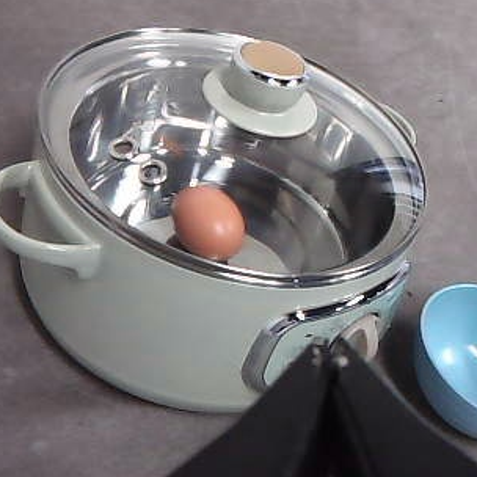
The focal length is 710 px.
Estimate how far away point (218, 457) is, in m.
0.087
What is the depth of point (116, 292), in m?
0.374
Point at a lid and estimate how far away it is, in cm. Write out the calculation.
Location: (151, 113)
Endpoints: (39, 115), (424, 197)
Span in pixels = √((424 - 39)² + (197 - 115)²) = 394 px
Actual span ≈ 24.3 cm
Distance from the camera = focal length · actual span / span in pixels = 710 · 24.3 / 394 = 43.8 cm
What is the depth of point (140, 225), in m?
0.480
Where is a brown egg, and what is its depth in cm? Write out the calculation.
Location: (211, 228)
Endpoints: (174, 222), (243, 222)
Span in pixels = 243 - 174 = 69 px
Actual span ≈ 4.5 cm
Distance from the camera = focal length · actual span / span in pixels = 710 · 4.5 / 69 = 46.3 cm
